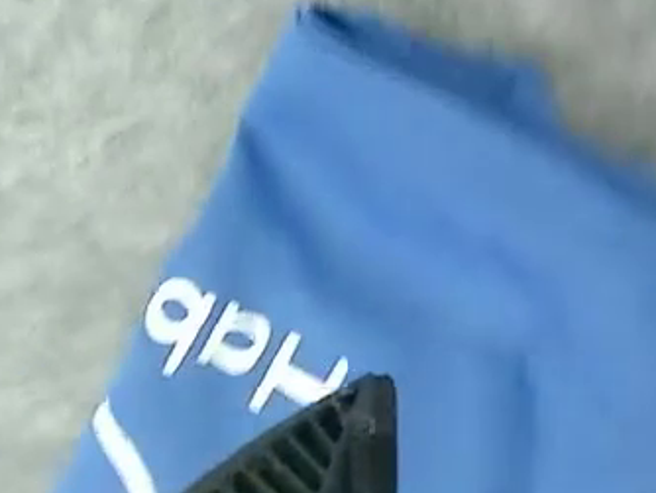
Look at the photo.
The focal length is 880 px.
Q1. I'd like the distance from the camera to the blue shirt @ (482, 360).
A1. 0.222m.

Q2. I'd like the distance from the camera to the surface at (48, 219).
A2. 0.242m.

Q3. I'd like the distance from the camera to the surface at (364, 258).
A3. 0.225m.

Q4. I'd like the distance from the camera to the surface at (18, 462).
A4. 0.254m.

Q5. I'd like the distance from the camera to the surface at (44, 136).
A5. 0.239m.

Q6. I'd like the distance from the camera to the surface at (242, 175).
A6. 0.228m.

